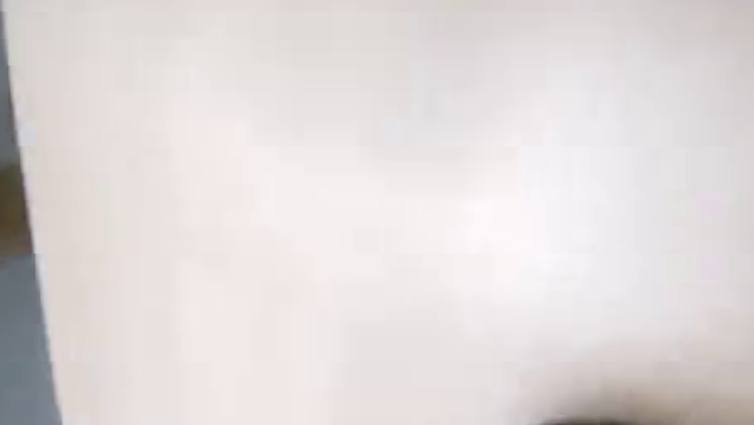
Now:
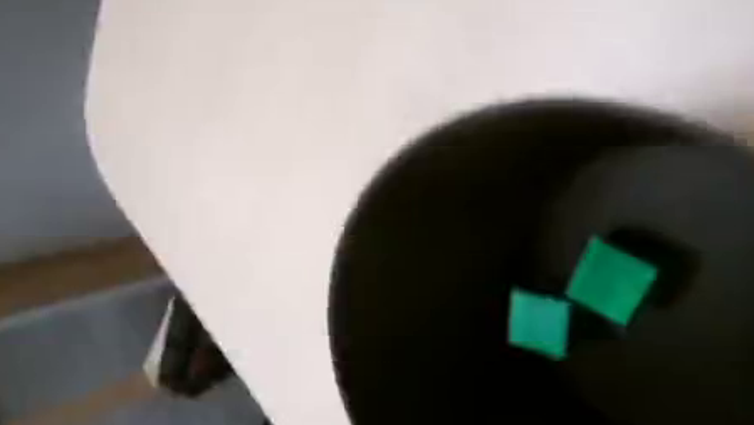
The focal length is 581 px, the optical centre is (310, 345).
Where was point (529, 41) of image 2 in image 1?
[408, 295]
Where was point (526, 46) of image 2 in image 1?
[407, 299]
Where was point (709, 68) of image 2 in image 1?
[582, 300]
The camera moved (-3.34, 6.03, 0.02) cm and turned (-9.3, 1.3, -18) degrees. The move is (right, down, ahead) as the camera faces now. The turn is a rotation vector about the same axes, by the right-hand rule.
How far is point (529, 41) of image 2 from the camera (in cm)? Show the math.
Same point in image 1: (408, 295)
Lens distortion: small
With the camera's turn undone = (408, 295) rotated by (9.3, -1.3, 18) degrees = (423, 232)
Disparity in y = 232 − 41 = 191 px
Pixels from centre = 232 − 345 = -113 px
Depth = (focal length × move down − pixels from centre × move ahead) / disparity = (581 × 6.03 − (-113) × 0.02) / 191 = (3503.43 − (-2.26)) / 191 = 3505.69 / 191 = 18.4 cm
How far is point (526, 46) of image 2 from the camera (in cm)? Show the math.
Same point in image 1: (407, 299)
Lens distortion: small
With the camera's turn undone = (407, 299) rotated by (9.3, -1.3, 18) degrees = (420, 235)
Disparity in y = 235 − 46 = 189 px
Pixels from centre = 235 − 345 = -110 px
Depth = (focal length × move down − pixels from centre × move ahead) / disparity = (581 × 6.03 − (-110) × 0.02) / 189 = (3503.43 − (-2.2)) / 189 = 3505.63 / 189 = 18.5 cm
